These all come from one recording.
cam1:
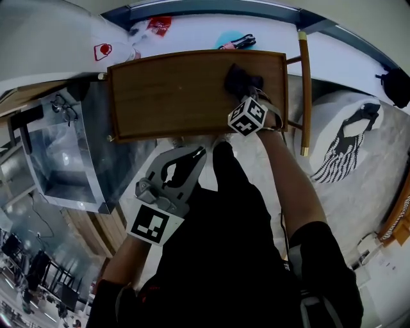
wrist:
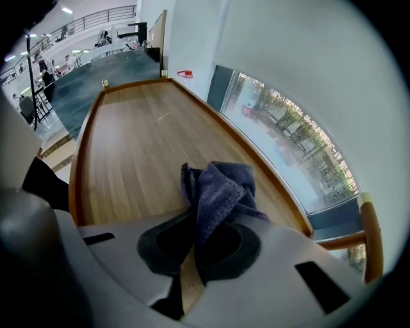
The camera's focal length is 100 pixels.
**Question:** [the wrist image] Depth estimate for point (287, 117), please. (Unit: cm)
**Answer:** Approx. 50.2 cm

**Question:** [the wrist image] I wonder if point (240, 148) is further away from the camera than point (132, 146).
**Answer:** Yes

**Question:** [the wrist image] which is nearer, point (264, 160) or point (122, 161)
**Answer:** Point (122, 161)

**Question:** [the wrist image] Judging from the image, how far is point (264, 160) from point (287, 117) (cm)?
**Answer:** Approx. 64.3 cm

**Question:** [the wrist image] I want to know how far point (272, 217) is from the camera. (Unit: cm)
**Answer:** Approx. 12.1 cm

